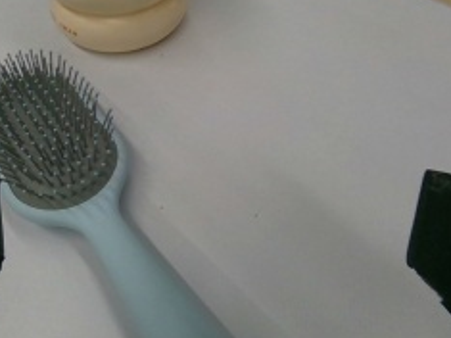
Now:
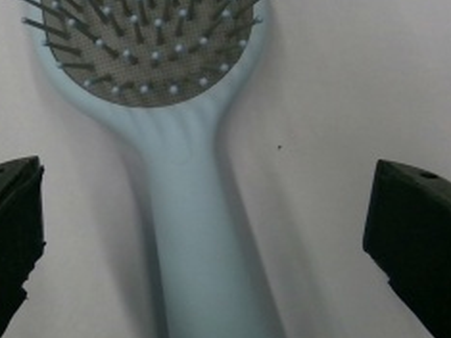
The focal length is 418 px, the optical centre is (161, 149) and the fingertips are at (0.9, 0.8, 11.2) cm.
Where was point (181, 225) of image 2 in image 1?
[116, 259]
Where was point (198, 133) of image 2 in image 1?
[108, 208]
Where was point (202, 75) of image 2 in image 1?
[99, 178]
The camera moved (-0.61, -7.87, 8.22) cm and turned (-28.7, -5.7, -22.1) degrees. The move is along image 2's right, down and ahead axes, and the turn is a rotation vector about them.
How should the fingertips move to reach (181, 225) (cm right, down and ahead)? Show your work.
Same point in image 1: (116, 259)
Lens distortion: small
Without the rotation = (116, 259) rotated by (28.7, 5.7, 22.1) degrees = (160, 33)
Parallax in y = 33 - 225 = -192 px
Pixels from centre = 33 - 149 = -116 px
Depth = (focal length * move down - pixels from centre * move ahead) / parallax = (418 * (-7.87) - (-116) * 8.22) / (-192) = (-3289.66 - (-953.52)) / (-192) = -2336.14 / (-192) = 12.2 cm
Right of the camera = (x - centre x) * depth / focal length = (181 - 161) * 12.2 / 418 = 0.6 cm
Down from the camera = (y - centre y) * depth / focal length = (225 - 149) * 12.2 / 418 = 2.2 cm
From the fingertips = (right, down, depth) - fingertips = (0.6, 2.2, 12.2) - (0.9, 0.8, 11.2) = (-0.3, 1.4, 1.0) cm
Between the fingers? maybe
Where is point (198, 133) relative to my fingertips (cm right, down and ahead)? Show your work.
Same point in image 1: (108, 208)
Lens distortion: small
Without the rotation = (108, 208) rotated by (28.7, 5.7, 22.1) degrees = (171, -21)
Parallax in y = -21 - 133 = -154 px
Pixels from centre = -21 - 149 = -170 px
Depth = (focal length * move down - pixels from centre * move ahead) / parallax = (418 * (-7.87) - (-170) * 8.22) / (-154) = (-3289.66 - (-1397.4)) / (-154) = -1892.26 / (-154) = 12.3 cm
Right of the camera = (x - centre x) * depth / focal length = (198 - 161) * 12.3 / 418 = 1.1 cm
Down from the camera = (y - centre y) * depth / focal length = (133 - 149) * 12.3 / 418 = -0.5 cm
From the fingertips = (right, down, depth) - fingertips = (1.1, -0.5, 12.3) - (0.9, 0.8, 11.2) = (0.2, -1.3, 1.1) cm
Between the fingers? maybe
